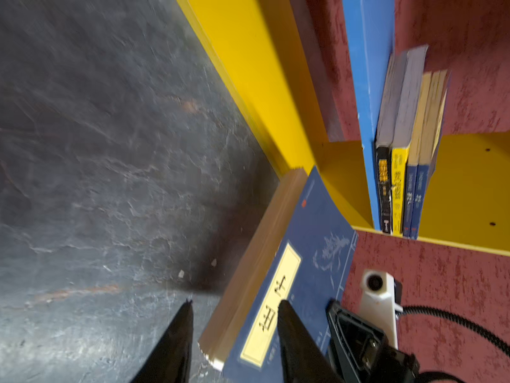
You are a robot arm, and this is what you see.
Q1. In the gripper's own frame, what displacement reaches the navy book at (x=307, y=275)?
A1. Right: 7.3 centimeters, down: 7.9 centimeters, forward: 9.3 centimeters

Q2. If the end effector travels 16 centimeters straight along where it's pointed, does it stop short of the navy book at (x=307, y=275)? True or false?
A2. False

